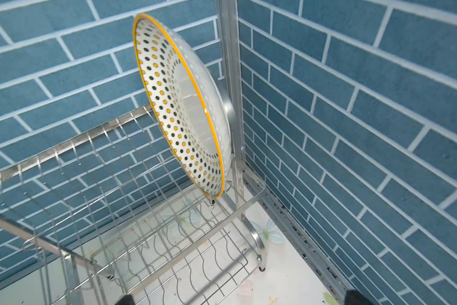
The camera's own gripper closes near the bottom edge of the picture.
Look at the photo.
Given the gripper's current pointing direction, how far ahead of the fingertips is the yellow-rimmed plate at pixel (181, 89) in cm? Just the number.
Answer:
25.3
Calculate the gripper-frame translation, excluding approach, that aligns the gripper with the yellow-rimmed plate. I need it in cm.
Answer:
left: 7.8, then up: 6.3
